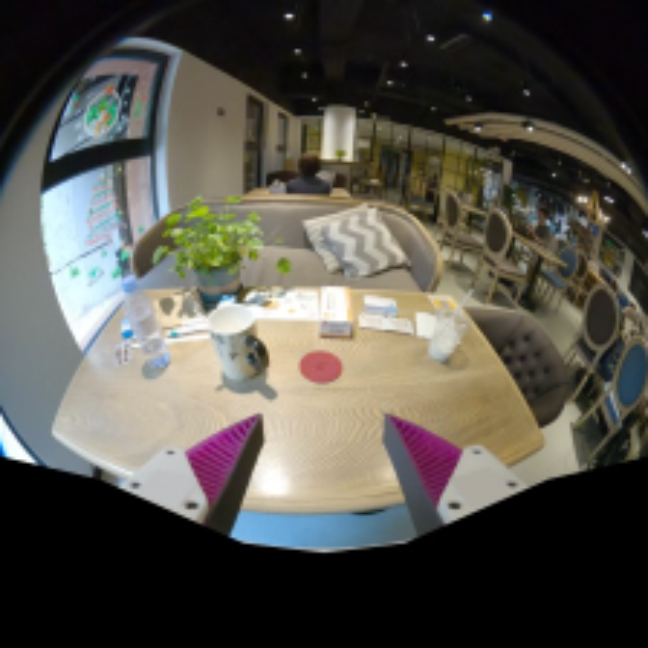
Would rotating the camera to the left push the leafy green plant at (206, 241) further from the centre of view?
No.

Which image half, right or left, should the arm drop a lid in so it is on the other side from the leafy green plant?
Right.

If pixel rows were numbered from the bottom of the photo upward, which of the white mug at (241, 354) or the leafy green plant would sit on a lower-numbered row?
The white mug.

